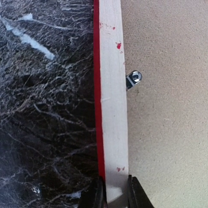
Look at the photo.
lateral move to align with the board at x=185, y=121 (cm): 6.0 to the right
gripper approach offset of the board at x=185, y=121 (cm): 3.9
